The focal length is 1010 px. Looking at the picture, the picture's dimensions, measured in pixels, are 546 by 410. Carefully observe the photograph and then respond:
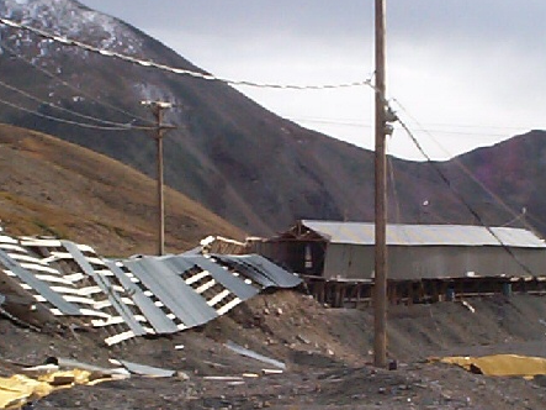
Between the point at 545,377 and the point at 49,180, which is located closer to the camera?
the point at 545,377

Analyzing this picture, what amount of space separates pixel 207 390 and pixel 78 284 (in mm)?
6833

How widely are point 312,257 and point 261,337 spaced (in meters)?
16.7

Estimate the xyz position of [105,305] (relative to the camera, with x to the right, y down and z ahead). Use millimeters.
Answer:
(-3566, 2141, 21492)

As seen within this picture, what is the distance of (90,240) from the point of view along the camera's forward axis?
51.8m

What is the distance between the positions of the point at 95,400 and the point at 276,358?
12.3 m

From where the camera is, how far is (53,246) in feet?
74.2

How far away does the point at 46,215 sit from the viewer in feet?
183

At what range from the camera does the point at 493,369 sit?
26.0 meters

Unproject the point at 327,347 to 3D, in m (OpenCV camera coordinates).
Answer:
(1.65, 4.35, 30.59)

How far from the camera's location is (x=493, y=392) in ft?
53.9

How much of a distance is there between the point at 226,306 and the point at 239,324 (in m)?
0.78

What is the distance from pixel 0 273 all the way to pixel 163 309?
624cm

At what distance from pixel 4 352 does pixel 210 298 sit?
39.4ft

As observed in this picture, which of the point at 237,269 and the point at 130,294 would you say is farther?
the point at 237,269

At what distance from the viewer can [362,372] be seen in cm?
1582

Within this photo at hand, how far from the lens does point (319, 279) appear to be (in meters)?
42.2

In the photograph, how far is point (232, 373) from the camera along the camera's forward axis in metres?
19.9

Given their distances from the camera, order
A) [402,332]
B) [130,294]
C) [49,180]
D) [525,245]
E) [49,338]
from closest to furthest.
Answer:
[49,338] → [130,294] → [402,332] → [525,245] → [49,180]

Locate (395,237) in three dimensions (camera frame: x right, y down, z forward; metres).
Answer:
(5.75, 1.54, 47.41)

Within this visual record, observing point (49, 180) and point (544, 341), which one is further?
point (49, 180)

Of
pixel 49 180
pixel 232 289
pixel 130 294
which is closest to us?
pixel 130 294

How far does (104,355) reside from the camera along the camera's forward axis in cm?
1893
